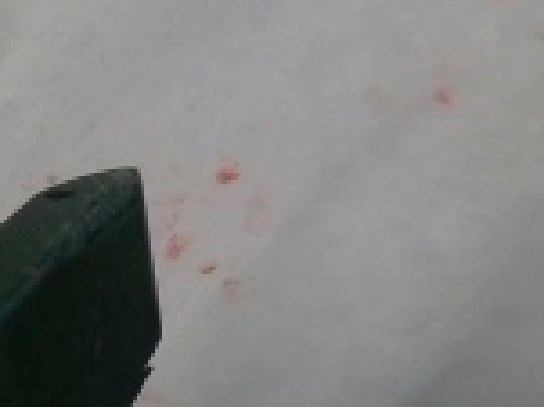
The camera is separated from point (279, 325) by 5.4 inches.
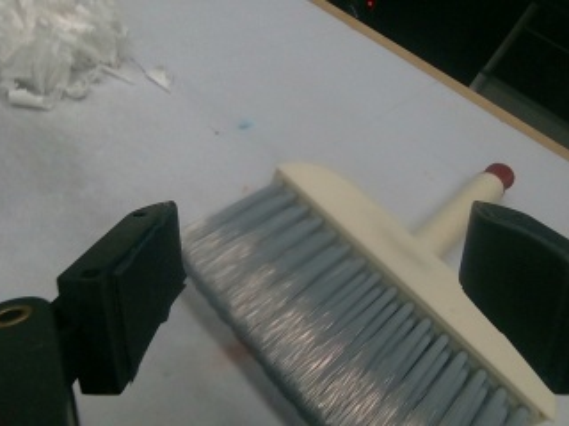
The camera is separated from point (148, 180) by 7.8 inches.
